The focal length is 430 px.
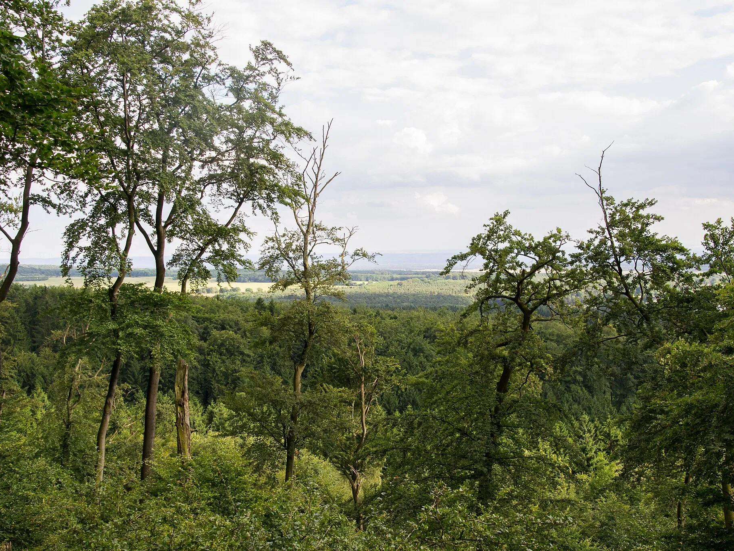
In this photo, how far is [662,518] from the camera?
47.6 feet

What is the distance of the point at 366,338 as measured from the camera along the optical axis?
16.5 meters

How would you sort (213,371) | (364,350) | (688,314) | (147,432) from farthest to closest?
(213,371) → (364,350) → (147,432) → (688,314)

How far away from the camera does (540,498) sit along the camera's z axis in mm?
9611

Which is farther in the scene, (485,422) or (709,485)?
(485,422)

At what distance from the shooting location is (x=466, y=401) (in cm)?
1013

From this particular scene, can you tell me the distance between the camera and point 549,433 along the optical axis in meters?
9.31

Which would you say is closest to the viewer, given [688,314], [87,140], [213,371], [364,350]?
[87,140]

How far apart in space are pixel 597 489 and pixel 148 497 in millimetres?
21977

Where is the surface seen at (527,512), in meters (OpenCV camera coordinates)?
(2.80, 4.12, 7.36)

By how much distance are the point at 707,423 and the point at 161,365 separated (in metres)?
11.3

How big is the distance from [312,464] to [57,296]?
48.0 m

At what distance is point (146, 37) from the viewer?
34.6 ft

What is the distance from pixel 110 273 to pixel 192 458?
5685 millimetres

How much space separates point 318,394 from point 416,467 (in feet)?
13.9

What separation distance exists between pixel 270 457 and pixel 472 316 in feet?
134

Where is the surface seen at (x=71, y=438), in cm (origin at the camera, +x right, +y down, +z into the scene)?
(-1228, 681, 1805)

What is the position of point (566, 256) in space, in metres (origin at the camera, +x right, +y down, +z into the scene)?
(4.60, -0.42, 9.72)

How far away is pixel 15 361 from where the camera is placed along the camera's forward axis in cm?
1910

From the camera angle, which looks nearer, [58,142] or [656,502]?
[58,142]

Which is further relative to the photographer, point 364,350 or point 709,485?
point 364,350

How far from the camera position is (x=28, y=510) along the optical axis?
7.68 meters

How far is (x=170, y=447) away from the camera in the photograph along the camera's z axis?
2076cm
